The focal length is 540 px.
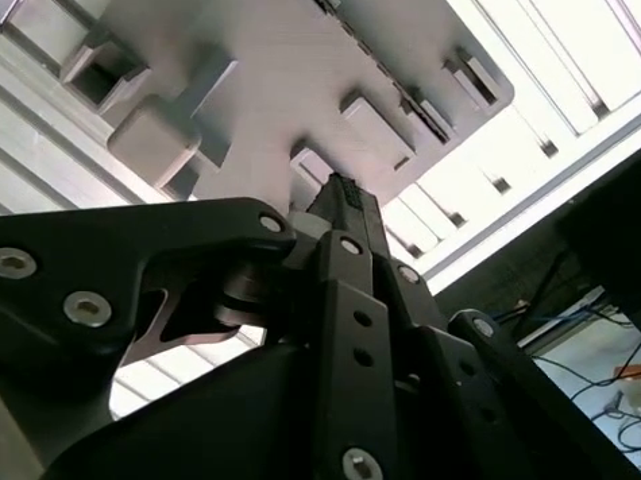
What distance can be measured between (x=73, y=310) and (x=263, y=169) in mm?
303

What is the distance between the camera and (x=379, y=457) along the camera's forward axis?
7.1 centimetres

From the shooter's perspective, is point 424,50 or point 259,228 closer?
point 259,228

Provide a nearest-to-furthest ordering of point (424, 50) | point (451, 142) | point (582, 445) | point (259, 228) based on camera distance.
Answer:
point (582, 445) → point (259, 228) → point (424, 50) → point (451, 142)

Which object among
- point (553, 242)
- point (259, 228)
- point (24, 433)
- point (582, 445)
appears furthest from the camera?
point (553, 242)

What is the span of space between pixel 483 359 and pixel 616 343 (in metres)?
1.44

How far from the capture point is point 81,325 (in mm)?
73

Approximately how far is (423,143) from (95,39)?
0.22 meters

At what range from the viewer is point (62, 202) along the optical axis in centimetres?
39.2

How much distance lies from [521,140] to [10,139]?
354 mm

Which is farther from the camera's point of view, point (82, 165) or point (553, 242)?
point (553, 242)

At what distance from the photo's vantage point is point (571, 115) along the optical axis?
36.0 cm

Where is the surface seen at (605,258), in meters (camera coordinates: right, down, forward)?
(0.630, 0.040, 1.190)

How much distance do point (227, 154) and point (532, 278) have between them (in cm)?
122.5

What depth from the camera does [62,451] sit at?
6.8cm

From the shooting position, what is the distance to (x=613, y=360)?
4.503 ft

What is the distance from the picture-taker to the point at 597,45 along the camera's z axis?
1.103ft

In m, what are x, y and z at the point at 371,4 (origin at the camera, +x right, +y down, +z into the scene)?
(0.030, -0.140, 0.318)

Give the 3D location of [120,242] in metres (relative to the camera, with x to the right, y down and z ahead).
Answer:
(-0.034, 0.000, 0.091)

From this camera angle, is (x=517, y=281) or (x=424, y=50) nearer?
(x=424, y=50)

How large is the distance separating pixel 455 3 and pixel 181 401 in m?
0.32

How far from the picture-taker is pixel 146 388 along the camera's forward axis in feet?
1.60

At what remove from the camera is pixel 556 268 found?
1.35 meters
